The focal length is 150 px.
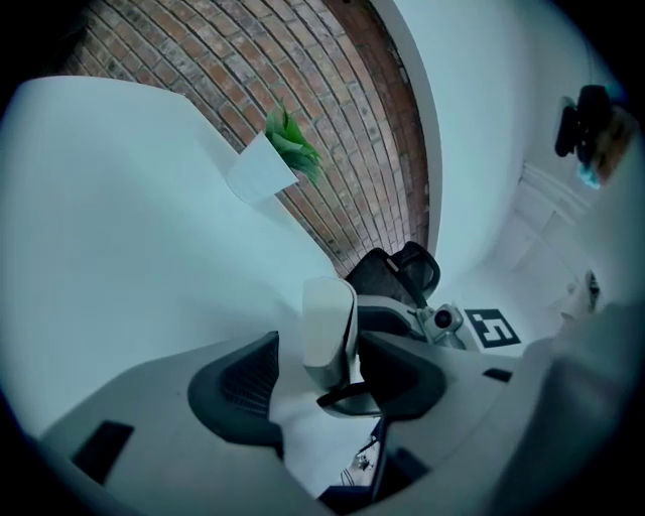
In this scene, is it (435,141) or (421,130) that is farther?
(421,130)

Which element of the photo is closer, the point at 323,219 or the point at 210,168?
the point at 210,168

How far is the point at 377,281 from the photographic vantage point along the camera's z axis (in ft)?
2.369

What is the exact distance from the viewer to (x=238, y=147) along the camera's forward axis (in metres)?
0.429

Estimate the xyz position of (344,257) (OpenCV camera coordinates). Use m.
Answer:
(0.146, 0.002, 0.995)

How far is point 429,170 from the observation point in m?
0.631

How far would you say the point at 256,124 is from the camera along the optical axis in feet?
1.300

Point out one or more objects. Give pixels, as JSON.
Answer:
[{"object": "case", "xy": [328, 324]}]

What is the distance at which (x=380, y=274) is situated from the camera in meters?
0.720

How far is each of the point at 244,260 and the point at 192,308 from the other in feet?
0.303

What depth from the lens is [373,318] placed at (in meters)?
0.152

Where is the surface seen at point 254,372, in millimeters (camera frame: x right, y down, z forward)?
(-35, 60, 64)

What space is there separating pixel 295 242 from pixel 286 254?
10.2 cm

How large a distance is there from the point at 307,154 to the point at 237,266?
0.653ft

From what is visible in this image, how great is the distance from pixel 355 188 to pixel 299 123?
0.370 m

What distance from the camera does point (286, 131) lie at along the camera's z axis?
0.190 meters

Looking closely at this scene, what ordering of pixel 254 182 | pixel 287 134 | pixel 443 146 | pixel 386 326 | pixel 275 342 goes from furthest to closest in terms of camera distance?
pixel 443 146, pixel 254 182, pixel 287 134, pixel 386 326, pixel 275 342

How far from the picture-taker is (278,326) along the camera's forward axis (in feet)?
0.540
